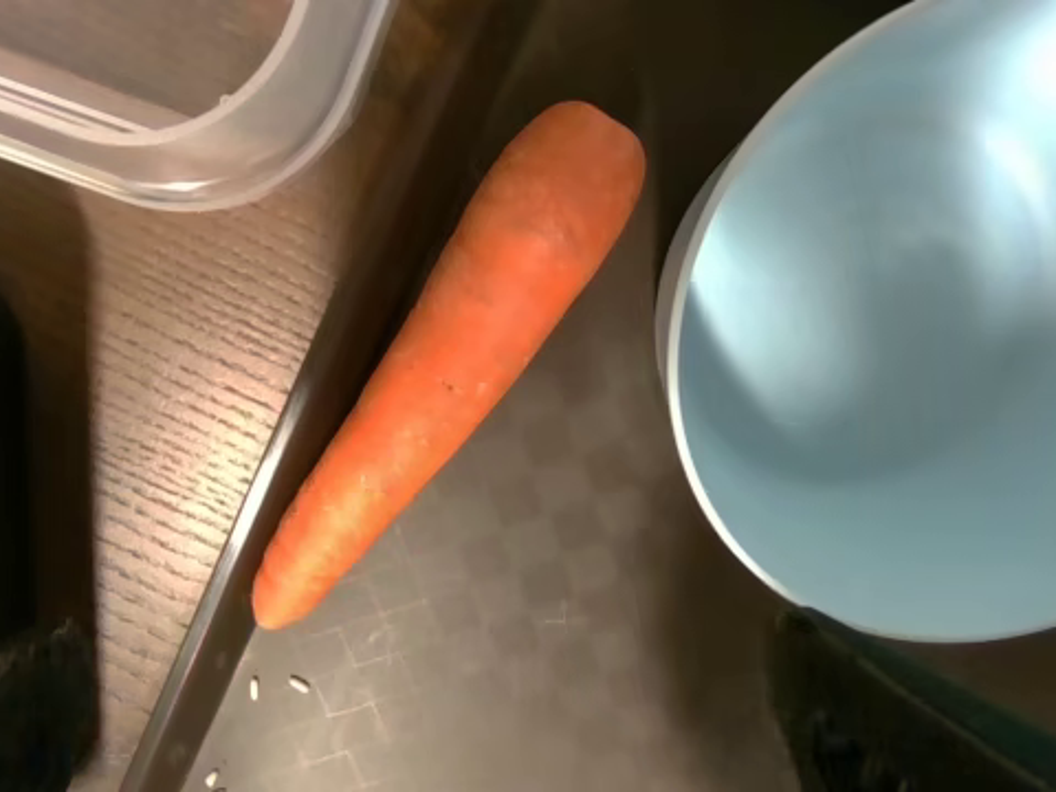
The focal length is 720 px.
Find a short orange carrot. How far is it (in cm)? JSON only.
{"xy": [537, 232], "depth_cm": 13.8}
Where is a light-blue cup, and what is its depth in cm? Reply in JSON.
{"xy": [894, 295], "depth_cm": 16.9}
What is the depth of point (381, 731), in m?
0.20
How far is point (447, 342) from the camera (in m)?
0.15
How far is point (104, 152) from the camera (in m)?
0.16
